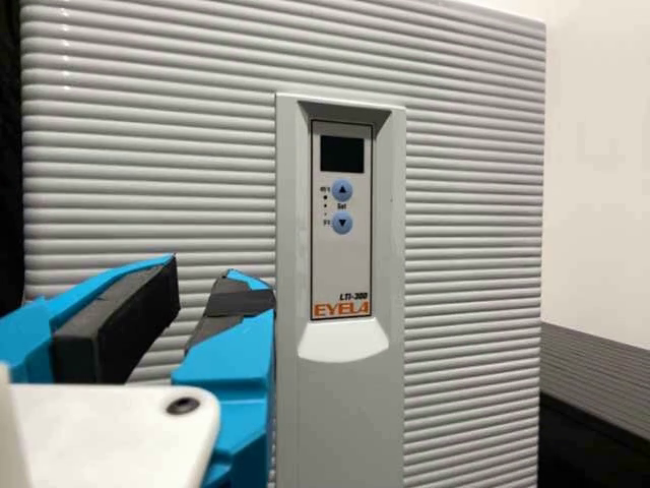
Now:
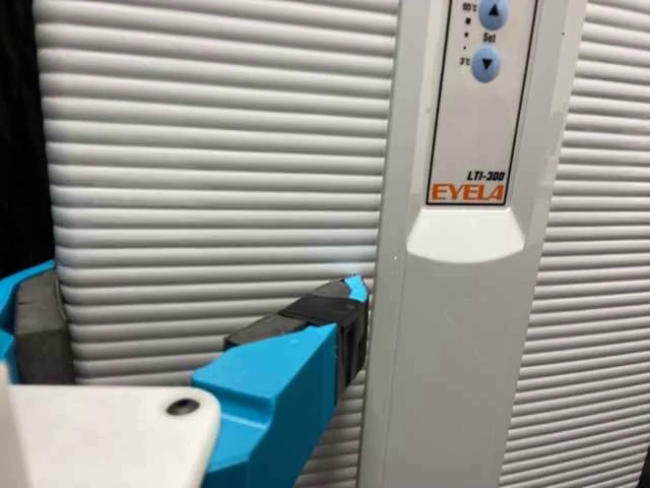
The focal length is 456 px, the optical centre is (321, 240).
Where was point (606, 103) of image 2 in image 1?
[431, 240]
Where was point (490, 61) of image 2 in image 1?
[344, 220]
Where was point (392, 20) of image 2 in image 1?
[273, 202]
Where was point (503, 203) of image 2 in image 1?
[369, 314]
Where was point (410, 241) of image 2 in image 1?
[300, 348]
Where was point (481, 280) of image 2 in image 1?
[359, 373]
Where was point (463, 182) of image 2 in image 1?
[337, 302]
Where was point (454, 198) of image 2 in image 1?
[332, 314]
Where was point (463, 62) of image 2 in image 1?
[326, 223]
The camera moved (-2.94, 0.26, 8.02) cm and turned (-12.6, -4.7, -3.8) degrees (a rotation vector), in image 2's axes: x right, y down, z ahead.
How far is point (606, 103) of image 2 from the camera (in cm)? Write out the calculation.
In image 1: (431, 240)
Lens distortion: small
Without the rotation = (431, 240) rotated by (12.6, 4.7, 3.8) degrees = (478, 146)
Shift in x = 478 - 606 = -128 px
Pixels from centre = 478 - 321 = 157 px
Depth = (focal length × move right - pixels from centre × move ahead) / shift = (456 × (-2.94) - 157 × 8.02) / (-128) = (-1340.64 - 1259.14) / (-128) = -2599.78 / (-128) = 20.3 cm
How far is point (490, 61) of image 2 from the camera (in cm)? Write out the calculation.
In image 1: (344, 220)
Lens distortion: small
Without the rotation = (344, 220) rotated by (12.6, 4.7, 3.8) degrees = (388, 119)
Shift in x = 388 - 490 = -102 px
Pixels from centre = 388 - 321 = 67 px
Depth = (focal length × move right - pixels from centre × move ahead) / shift = (456 × (-2.94) - 67 × 8.02) / (-102) = (-1340.64 - 537.34) / (-102) = -1877.98 / (-102) = 18.4 cm
